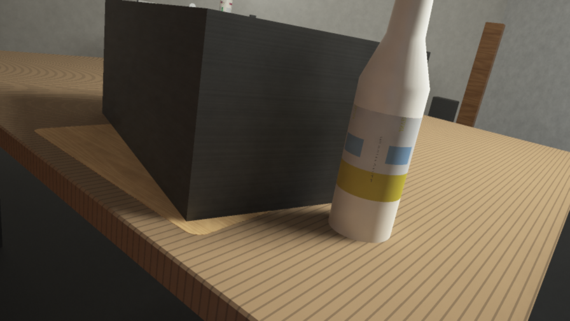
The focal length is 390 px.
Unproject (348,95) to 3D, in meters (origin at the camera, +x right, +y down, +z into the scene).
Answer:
(0.062, -0.063, 0.385)

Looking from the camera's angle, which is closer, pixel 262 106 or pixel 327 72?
pixel 262 106

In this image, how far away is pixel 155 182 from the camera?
1.311ft

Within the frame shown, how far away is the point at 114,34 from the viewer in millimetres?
531

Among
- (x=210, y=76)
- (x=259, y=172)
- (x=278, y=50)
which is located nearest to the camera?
(x=210, y=76)

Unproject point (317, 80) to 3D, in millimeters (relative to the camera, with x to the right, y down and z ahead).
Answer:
(29, -72, 358)

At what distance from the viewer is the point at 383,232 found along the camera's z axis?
0.353 meters

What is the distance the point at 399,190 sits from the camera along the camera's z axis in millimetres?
346

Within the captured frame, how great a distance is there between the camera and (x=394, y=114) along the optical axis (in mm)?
317

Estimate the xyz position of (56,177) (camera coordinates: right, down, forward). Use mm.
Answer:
(-228, 17, 394)

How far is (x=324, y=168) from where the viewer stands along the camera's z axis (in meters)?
0.400

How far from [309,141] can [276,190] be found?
56 millimetres

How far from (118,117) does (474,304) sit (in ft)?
1.524

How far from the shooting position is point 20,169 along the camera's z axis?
6.793 ft

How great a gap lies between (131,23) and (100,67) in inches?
27.63

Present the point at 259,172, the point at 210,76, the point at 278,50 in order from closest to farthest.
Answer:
the point at 210,76 < the point at 278,50 < the point at 259,172

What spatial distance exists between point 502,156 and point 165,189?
2.349 ft

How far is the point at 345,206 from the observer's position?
35.2cm

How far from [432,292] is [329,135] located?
16.9 cm

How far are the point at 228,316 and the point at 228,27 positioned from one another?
203mm

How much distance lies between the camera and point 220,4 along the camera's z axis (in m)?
2.376

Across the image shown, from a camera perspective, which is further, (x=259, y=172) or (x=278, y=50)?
(x=259, y=172)
